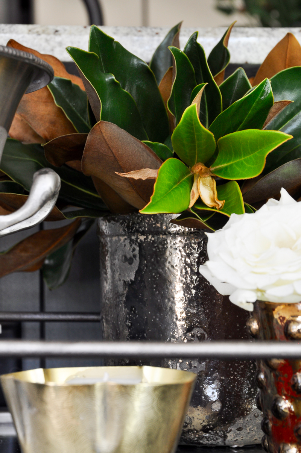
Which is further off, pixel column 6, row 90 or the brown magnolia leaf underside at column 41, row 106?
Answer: The brown magnolia leaf underside at column 41, row 106.
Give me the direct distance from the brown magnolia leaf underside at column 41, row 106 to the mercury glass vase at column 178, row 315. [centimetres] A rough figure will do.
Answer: 24 cm.
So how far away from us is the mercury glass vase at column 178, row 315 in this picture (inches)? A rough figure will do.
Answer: 23 in.
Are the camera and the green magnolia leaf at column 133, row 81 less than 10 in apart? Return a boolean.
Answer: False
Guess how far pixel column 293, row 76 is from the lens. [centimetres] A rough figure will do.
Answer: 58 cm.
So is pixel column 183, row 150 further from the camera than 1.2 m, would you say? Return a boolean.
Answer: False
